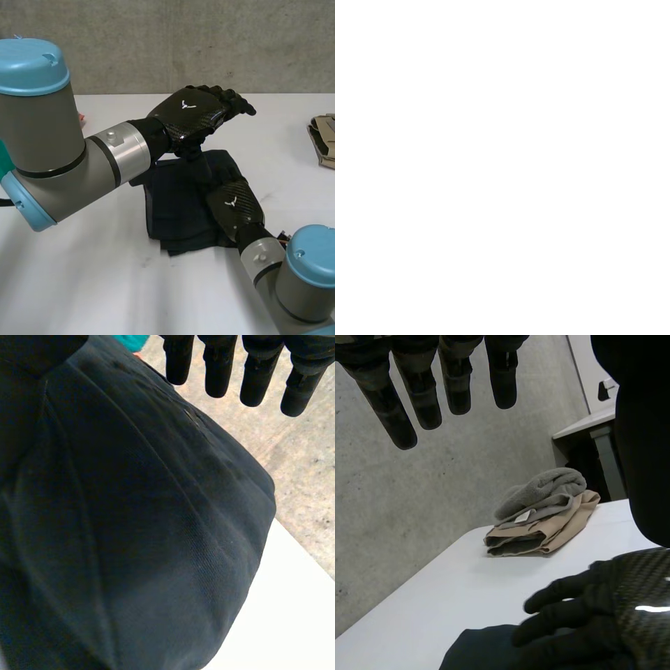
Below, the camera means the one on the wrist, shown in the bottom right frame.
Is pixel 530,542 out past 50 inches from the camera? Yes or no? No
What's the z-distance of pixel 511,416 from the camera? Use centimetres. 135 centimetres
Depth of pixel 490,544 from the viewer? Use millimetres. 616 millimetres
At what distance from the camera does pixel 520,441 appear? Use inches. 54 inches
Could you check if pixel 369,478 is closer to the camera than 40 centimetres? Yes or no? No
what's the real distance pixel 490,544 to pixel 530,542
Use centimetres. 10 centimetres
